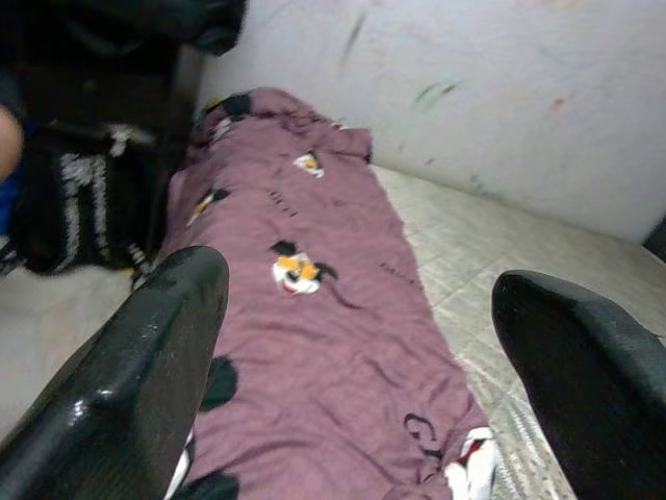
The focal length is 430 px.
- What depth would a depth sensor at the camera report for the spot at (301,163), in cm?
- 109.1 cm.
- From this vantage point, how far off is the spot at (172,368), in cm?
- 6.8 cm.
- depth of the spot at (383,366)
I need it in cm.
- 61.6 cm.
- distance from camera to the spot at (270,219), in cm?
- 85.0 cm.
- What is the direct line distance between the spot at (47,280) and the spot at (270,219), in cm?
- 64.2 cm.
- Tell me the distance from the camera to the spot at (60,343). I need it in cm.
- 92.8 cm.
